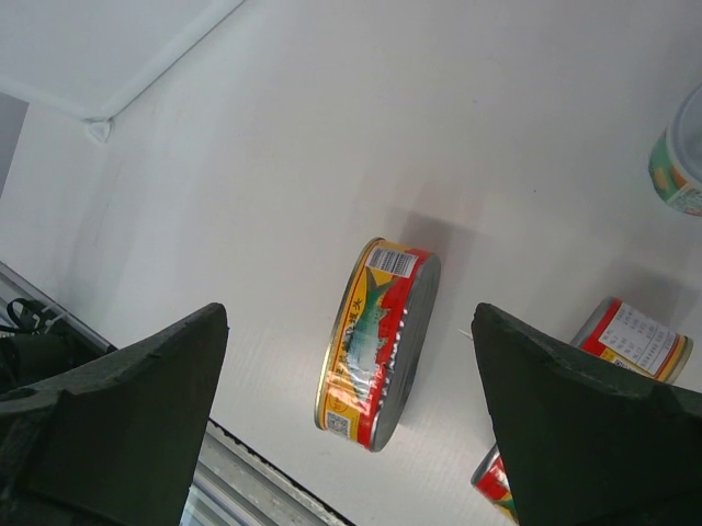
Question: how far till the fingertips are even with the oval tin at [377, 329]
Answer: 5.6 cm

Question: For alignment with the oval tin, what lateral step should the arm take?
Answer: 1.7 cm right

